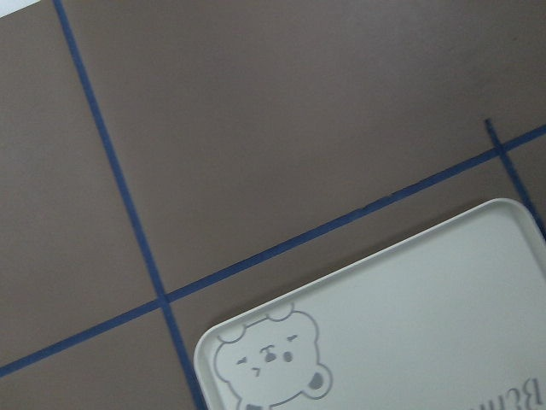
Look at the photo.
camera-to-point at 205,200 distance (m): 0.441
camera-to-point at 39,280 distance (m): 0.431
camera-to-point at 24,159 distance (m): 0.454
